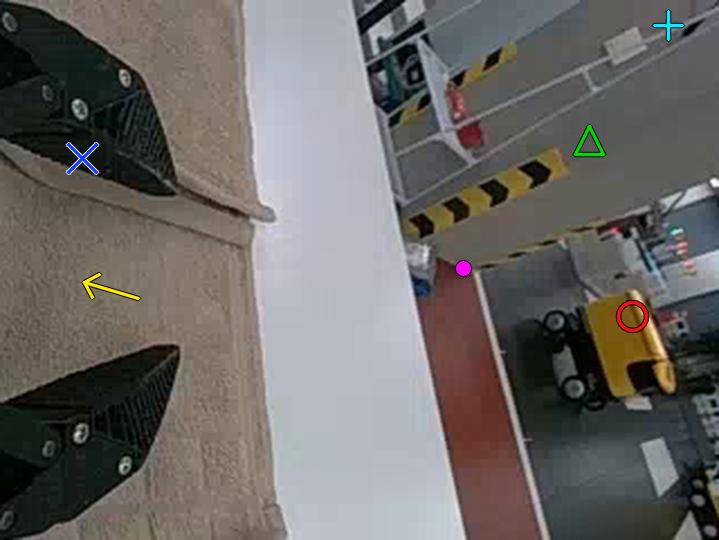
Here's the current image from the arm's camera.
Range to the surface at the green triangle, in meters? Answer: 1.98 m, roughly.
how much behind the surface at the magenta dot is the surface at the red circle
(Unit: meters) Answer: Depth difference is 0.62 m.
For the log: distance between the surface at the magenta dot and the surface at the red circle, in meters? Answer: My estimate is 1.53 m.
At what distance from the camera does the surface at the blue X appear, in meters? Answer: I'd say 0.18 m.
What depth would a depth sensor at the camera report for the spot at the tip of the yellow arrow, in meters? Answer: 0.22 m.
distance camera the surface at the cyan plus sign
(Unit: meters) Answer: Its depth is about 1.88 m.
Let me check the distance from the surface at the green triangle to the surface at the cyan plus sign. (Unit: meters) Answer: roughly 0.50 m
